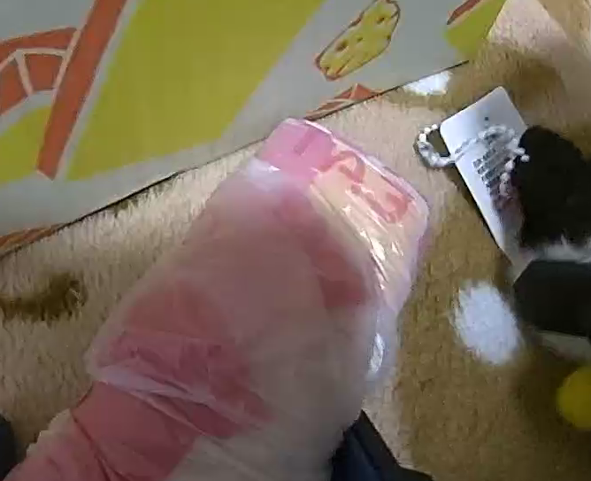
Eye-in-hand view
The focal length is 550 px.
In this photo, of the spot at pixel (490, 281) and the spot at pixel (325, 469), the one closer to the camera is the spot at pixel (325, 469).
Looking through the camera, the spot at pixel (9, 38) is about 3 in away.
The spot at pixel (490, 281) lies at a distance from the spot at pixel (53, 91) of about 4 in.
